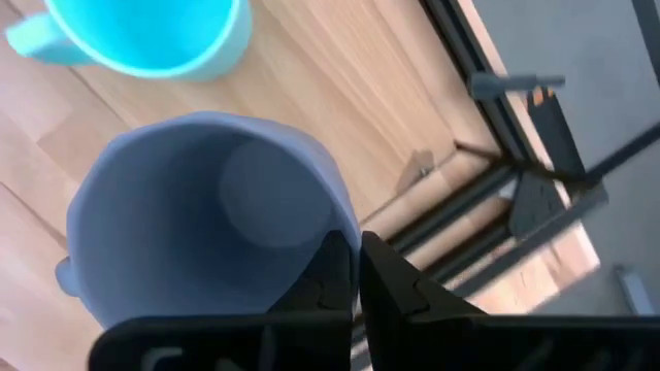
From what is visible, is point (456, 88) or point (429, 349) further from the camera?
point (456, 88)

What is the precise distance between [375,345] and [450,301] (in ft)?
0.088

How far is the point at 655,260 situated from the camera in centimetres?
139.9

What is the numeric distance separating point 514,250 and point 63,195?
0.438 meters

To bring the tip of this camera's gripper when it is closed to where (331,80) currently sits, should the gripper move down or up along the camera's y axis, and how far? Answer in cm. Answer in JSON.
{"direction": "up", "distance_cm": 10.2}

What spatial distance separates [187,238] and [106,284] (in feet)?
0.143

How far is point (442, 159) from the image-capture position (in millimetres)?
287

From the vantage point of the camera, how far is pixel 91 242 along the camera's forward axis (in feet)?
0.307

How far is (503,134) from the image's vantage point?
0.312 m

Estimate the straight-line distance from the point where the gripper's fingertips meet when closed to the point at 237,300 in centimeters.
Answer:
5.9

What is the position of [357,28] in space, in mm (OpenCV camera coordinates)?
(22, -121, 254)

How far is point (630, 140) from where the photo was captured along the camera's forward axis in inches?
49.42

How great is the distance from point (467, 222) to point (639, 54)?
4.485 feet

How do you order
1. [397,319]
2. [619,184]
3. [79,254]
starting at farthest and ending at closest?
[619,184]
[79,254]
[397,319]

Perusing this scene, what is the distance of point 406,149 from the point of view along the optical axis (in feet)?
0.921

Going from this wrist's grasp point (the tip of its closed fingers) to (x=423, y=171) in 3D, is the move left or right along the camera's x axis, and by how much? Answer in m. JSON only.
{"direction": "right", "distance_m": 0.071}

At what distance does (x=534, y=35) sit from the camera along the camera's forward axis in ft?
3.636

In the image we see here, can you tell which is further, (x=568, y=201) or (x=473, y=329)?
(x=568, y=201)

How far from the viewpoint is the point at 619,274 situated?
4.550 ft

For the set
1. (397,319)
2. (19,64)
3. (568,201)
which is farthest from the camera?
(568,201)

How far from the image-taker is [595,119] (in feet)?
3.983

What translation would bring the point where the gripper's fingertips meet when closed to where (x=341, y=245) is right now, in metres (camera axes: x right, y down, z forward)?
(-0.007, -0.002, -0.016)

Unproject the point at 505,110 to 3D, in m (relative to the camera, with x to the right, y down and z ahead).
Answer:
(0.163, -0.071, 0.306)

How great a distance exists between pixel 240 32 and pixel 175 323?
190mm

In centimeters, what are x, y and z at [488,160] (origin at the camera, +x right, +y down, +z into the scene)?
(15.7, -2.7, 32.7)

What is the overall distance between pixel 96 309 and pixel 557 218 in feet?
1.279

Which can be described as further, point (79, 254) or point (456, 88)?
point (456, 88)
